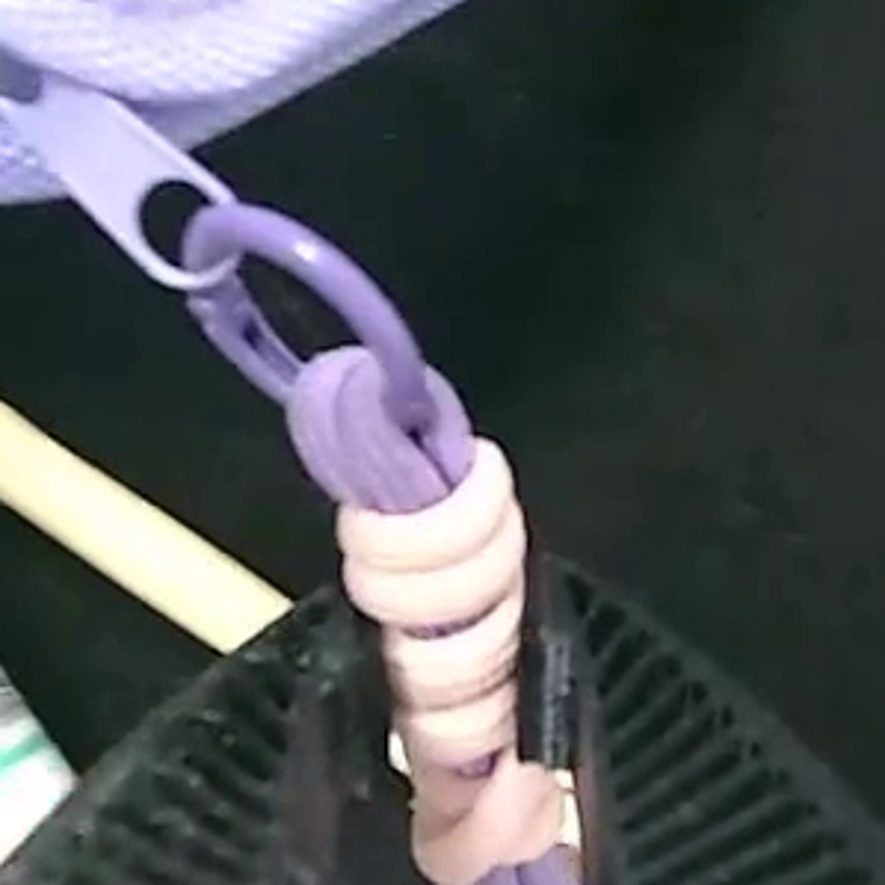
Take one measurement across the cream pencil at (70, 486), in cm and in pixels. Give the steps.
Physical span: about 1.1 cm
Edges: (41, 530), (88, 462)
Span in pixels = sqrt((88 - 41)^2 + (530 - 462)^2) = 83 px
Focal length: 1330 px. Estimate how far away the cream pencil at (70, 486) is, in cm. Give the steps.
Distance = focal length * physical span / span in pixels = 1330 * 1.1 / 83 = 17.6 cm
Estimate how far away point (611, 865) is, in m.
0.098
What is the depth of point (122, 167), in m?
0.137
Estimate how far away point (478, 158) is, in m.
0.213
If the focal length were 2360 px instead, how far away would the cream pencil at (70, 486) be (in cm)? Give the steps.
Distance = focal length * physical span / span in pixels = 2360 * 1.1 / 83 = 31.3 cm
